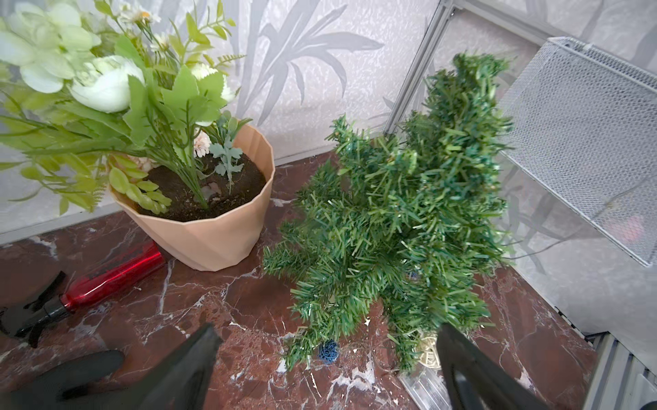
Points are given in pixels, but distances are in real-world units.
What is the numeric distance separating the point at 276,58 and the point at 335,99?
19.9cm

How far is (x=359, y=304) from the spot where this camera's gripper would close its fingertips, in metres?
0.151

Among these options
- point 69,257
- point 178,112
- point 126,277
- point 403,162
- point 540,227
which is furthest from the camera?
point 540,227

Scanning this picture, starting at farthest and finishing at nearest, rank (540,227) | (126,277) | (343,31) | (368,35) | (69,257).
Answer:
1. (540,227)
2. (368,35)
3. (343,31)
4. (69,257)
5. (126,277)

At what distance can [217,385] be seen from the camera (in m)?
0.321

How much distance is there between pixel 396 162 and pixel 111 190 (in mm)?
298

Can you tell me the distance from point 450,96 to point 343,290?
7.91 inches

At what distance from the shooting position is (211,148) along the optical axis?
0.332 metres

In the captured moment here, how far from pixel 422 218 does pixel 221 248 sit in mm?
274

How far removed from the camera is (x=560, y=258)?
0.548m

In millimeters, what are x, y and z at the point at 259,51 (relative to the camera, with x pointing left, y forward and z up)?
(123, 421, 261)

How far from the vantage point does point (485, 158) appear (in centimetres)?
14.5

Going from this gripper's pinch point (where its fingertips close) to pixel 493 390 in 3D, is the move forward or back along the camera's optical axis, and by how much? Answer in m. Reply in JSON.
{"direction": "back", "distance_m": 0.030}

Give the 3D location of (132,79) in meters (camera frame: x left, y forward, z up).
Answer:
(0.141, 0.167, 0.085)

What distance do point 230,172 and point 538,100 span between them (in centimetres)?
62.6

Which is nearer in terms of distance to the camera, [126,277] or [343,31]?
[126,277]

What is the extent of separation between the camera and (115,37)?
7.85 inches

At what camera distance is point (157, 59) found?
0.725ft

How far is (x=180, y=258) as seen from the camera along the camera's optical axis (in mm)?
349

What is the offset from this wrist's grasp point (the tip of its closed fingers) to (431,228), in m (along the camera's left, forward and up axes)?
(-0.081, 0.084, 0.033)

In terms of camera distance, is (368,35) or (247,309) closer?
(247,309)

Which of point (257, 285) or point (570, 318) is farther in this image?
point (570, 318)

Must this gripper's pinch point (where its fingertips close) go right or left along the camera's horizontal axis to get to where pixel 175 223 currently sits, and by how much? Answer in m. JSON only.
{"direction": "left", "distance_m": 0.164}

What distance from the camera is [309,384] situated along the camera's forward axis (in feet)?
1.130

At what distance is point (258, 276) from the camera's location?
0.419 m

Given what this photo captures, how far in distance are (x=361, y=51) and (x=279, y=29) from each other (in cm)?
22.0

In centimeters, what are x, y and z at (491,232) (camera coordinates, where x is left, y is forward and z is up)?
(-12.9, 18.1, -2.1)
